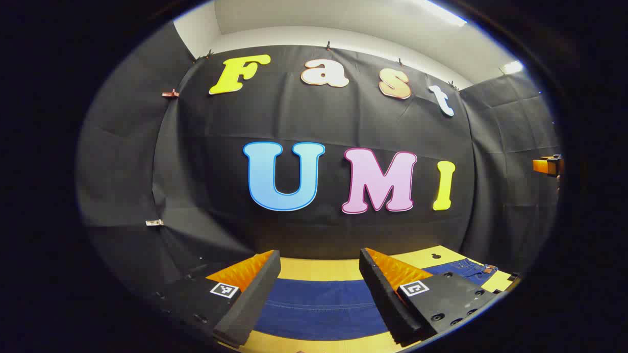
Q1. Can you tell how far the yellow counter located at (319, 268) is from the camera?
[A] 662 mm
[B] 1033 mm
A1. A

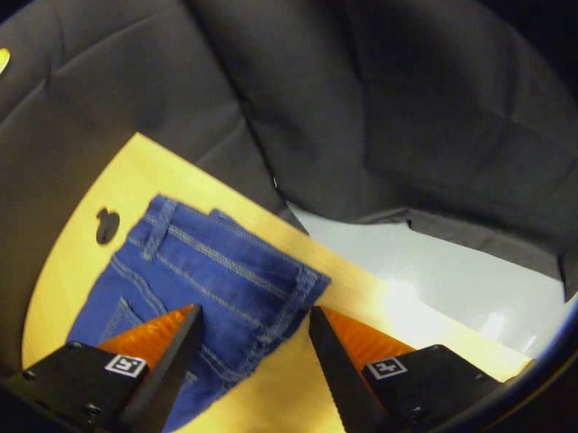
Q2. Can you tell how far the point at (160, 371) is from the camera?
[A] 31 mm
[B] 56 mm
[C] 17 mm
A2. B

